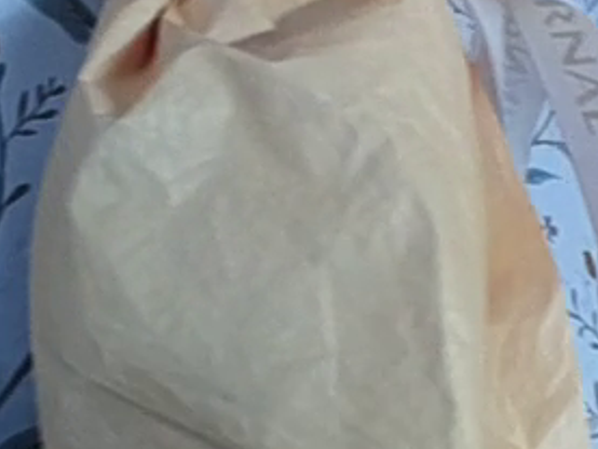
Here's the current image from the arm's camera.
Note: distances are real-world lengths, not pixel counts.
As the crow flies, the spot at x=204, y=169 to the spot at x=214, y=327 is 2.3 cm.
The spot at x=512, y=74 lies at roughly 16.1 cm from the camera.
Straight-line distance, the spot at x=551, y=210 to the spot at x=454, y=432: 17.1 cm.
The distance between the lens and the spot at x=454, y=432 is 10.5 cm.
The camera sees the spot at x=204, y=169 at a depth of 10.6 cm.
